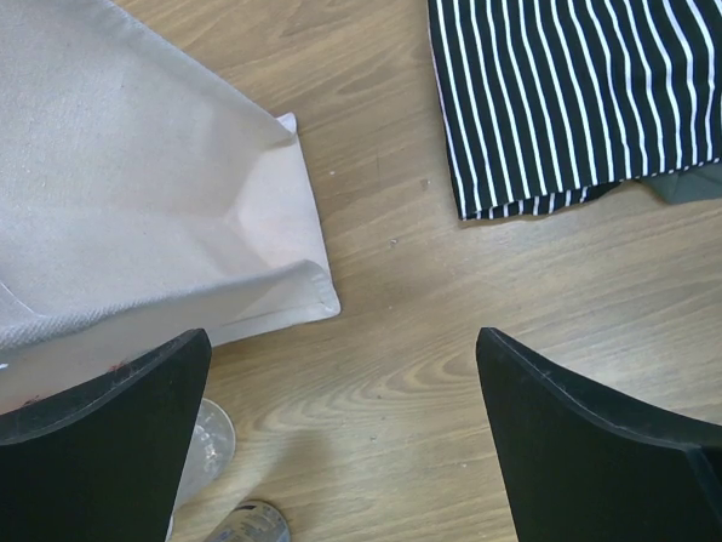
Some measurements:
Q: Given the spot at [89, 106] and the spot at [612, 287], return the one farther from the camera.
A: spot at [612, 287]
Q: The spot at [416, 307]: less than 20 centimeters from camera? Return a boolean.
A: False
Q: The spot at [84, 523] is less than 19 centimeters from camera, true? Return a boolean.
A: True
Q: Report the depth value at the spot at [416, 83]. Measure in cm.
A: 33.4
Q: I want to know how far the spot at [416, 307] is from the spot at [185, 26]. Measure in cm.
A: 28.1
